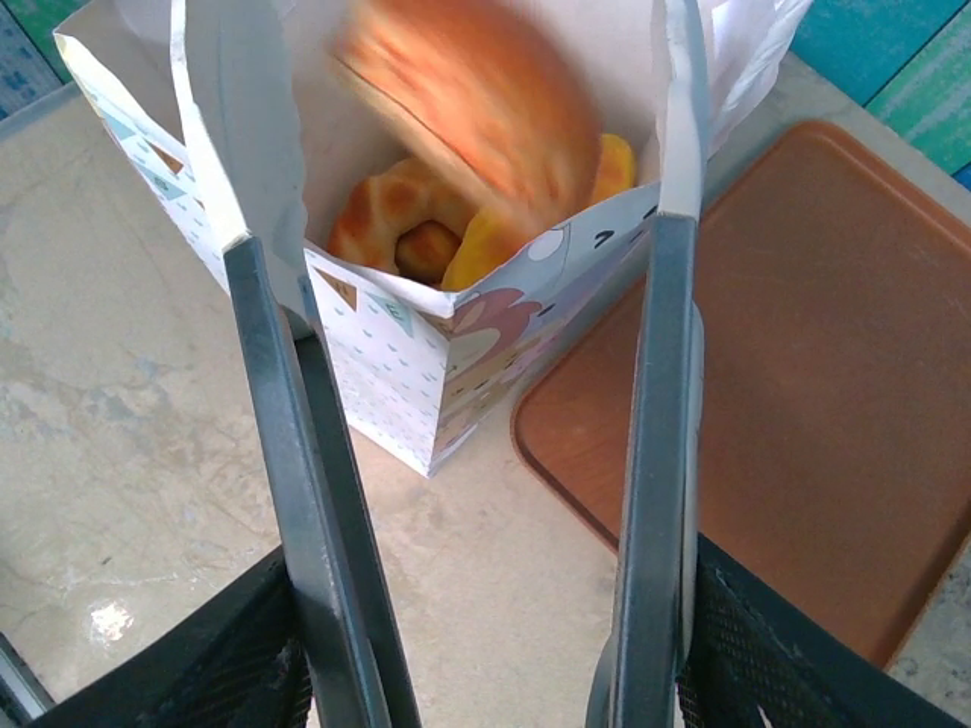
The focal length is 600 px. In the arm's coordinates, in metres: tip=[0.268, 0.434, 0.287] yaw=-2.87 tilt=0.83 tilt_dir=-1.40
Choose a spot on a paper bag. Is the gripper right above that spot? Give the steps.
Paper bag: at (410, 379)
Where the gripper would land: (447, 571)
Error right in the picture ≈ -0.018 m
Error up in the picture ≈ 0.058 m
Picture right, in the arm's axes = (cos(yaw), sin(yaw)) = (cos(-2.87), sin(-2.87)) = (-0.963, -0.268)
Picture up, in the arm's axes = (-sin(yaw), cos(yaw)) = (0.268, -0.963)
Move = error right × picture right + error up × picture up = -0.018 × (-0.963, -0.268) + 0.058 × (0.268, -0.963) = (0.033, -0.051) m
Target = tip + move = (0.268, 0.434) + (0.033, -0.051) = (0.301, 0.383) m
Length of the move = √(0.033² + (-0.051)²) = 0.061 m
Lined up (within 0.02 m)? 0.061 ≥ 0.02, so no
